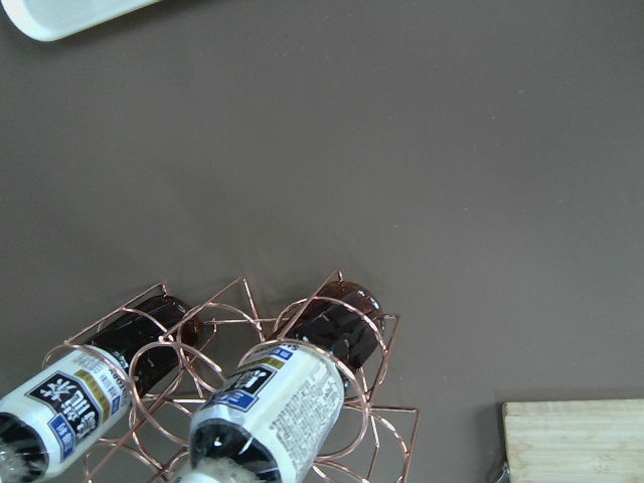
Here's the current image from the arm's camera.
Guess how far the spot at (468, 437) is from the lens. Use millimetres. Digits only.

414

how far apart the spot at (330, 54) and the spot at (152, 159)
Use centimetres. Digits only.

17.2

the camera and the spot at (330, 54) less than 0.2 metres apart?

No

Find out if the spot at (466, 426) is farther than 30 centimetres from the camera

Yes

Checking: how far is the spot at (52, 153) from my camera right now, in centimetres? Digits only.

40.8

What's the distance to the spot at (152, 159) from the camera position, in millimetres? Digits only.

388

